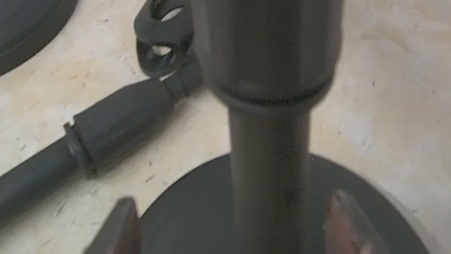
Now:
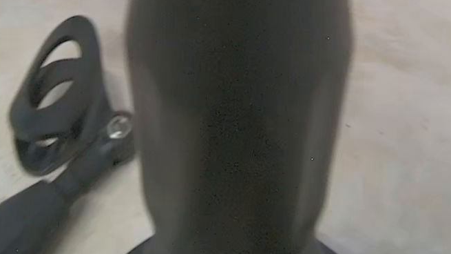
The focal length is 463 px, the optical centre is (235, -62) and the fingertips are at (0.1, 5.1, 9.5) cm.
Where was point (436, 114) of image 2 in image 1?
out of view
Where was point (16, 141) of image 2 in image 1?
[138, 45]
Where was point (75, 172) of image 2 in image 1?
[180, 77]
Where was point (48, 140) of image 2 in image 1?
[162, 49]
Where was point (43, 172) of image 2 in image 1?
[156, 73]
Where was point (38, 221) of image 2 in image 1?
[149, 107]
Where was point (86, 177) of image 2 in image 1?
[188, 84]
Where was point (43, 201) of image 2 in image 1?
[154, 93]
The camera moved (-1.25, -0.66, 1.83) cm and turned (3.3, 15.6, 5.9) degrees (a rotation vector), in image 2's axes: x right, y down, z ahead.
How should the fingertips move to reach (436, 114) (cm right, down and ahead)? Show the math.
Same point in image 1: out of view, so can't triangulate
Depth by eye ≈ 21.0 cm
Right of the camera ≈ 9.1 cm
Down from the camera ≈ 7.4 cm
Offset = (right, down, depth) - fingertips = (9.1, 7.4, 21.0) - (0.1, 5.1, 9.5) = (9.0, 2.3, 11.5) cm
Between the fingers? no
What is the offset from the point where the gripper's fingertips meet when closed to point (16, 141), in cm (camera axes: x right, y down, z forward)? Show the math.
Same point in image 1: (138, 45)
Lens distortion: small, but non-square pixels can throw off triangulation
Depth by eye ≈ 18.7 cm
Right of the camera ≈ -8.9 cm
Down from the camera ≈ 7.6 cm
Offset = (right, down, depth) - fingertips = (-8.9, 7.6, 18.7) - (0.1, 5.1, 9.5) = (-9.0, 2.5, 9.2) cm
Between the fingers? no
